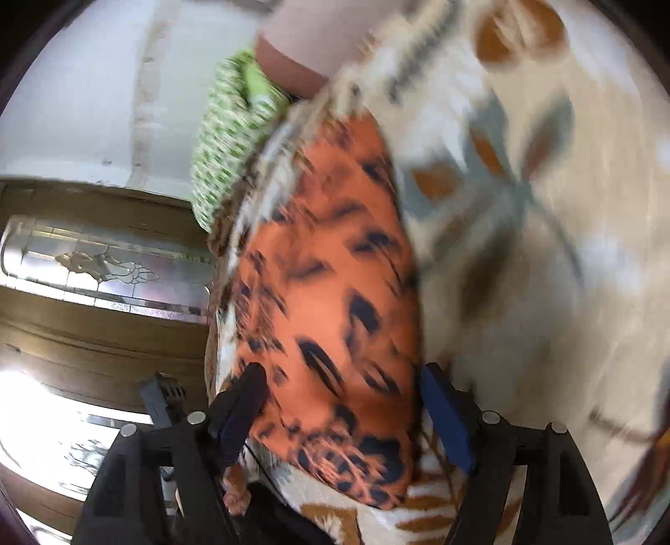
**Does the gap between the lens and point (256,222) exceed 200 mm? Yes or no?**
Yes

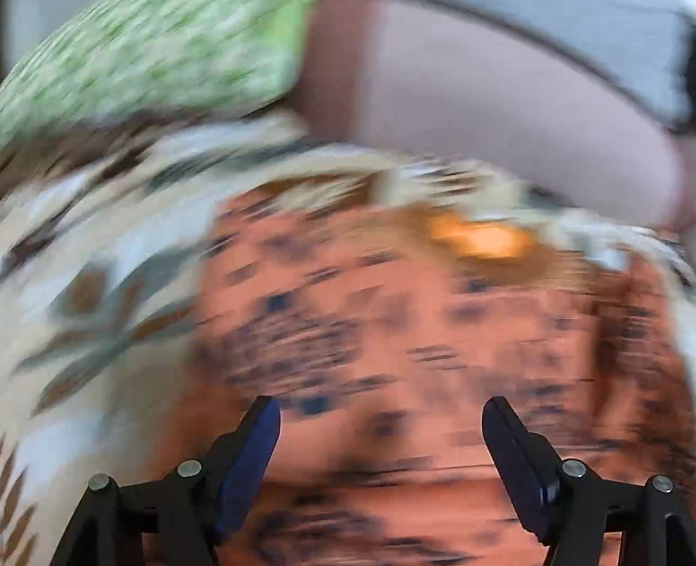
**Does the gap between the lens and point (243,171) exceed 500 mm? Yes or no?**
No

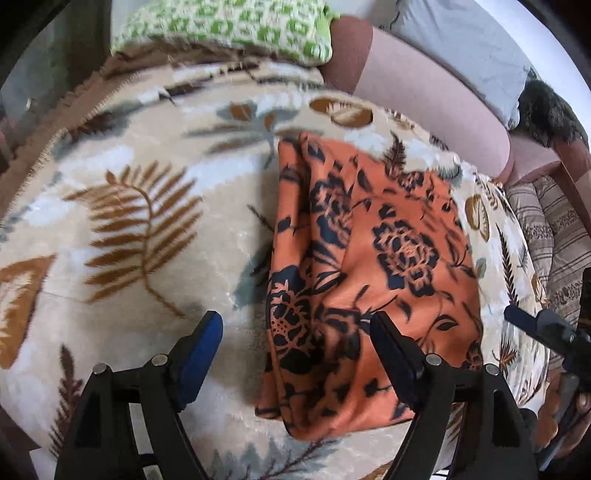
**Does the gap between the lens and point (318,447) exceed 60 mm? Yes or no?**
Yes

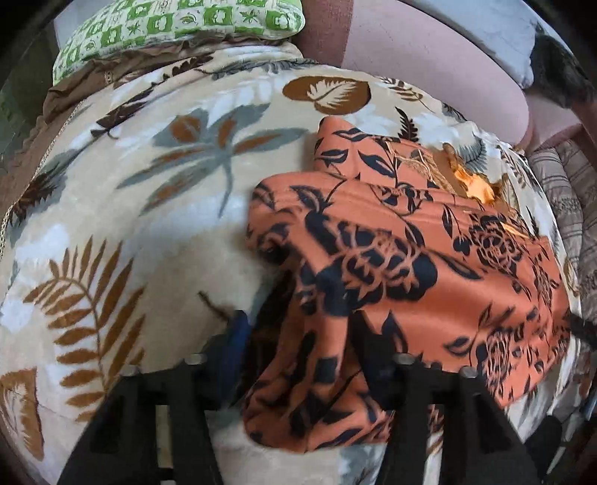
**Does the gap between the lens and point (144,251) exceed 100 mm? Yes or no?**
Yes

